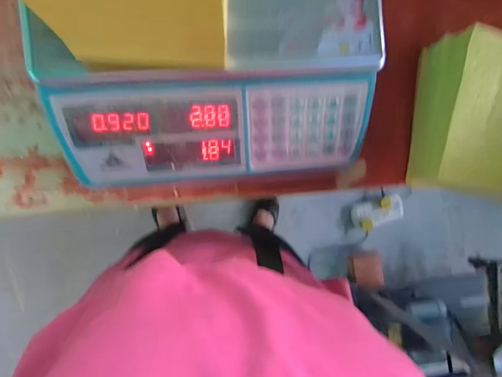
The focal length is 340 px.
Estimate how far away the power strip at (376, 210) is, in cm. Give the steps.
Endpoints: (351, 221), (402, 204)
Physical size ≈ 22.2 cm
Apparent size = √((402 - 351)² + (221 - 204)²) = 54 px
Distance = focal length × physical size / apparent size = 340 × 22.2 / 54 = 139.8 cm
